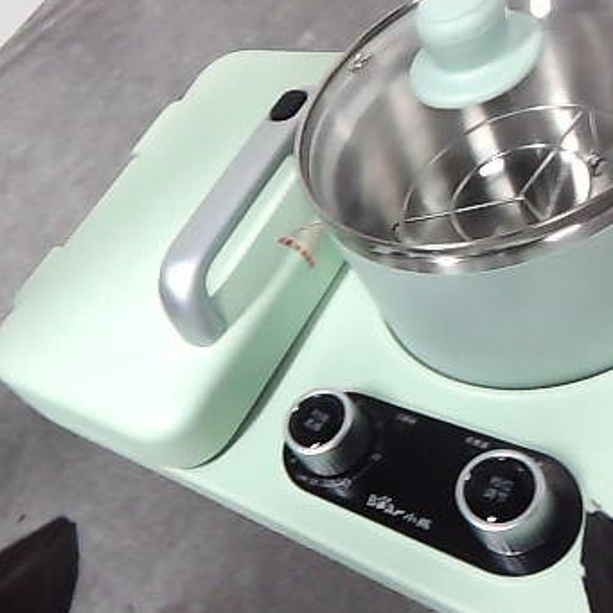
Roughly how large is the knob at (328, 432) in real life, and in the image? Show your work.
Real span ≈ 3.7 cm
Opposite edges: (301, 399), (354, 465)
Apparent span = √((354 - 301)² + (465 - 399)²) = 85 px
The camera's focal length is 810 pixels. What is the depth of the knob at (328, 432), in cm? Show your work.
Distance from the camera = focal length × real span / apparent span = 810 × 3.7 / 85 = 35.3 cm
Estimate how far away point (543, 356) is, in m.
0.314
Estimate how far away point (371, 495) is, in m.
0.333
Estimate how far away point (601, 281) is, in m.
0.282
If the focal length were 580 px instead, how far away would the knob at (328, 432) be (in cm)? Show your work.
Distance from the camera = focal length × real span / apparent span = 580 × 3.7 / 85 = 25.2 cm
